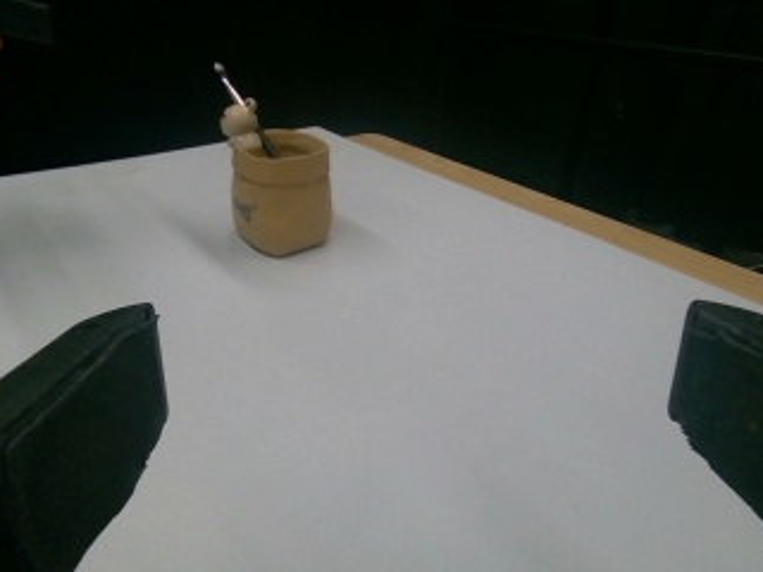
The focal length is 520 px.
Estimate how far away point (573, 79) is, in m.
1.47
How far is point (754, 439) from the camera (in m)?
0.07
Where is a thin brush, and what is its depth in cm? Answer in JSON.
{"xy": [263, 137], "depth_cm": 40.1}
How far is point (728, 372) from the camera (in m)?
0.07
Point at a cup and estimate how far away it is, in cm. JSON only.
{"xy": [280, 184], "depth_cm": 36.9}
